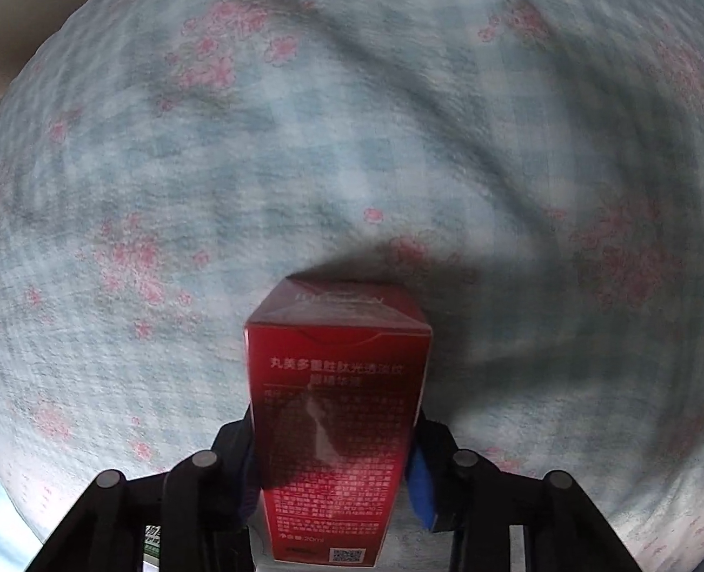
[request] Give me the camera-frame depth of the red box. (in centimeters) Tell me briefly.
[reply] The red box sits about 7.7 cm away.
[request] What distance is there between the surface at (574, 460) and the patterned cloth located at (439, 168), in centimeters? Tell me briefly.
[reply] Somewhere around 13.7 cm.
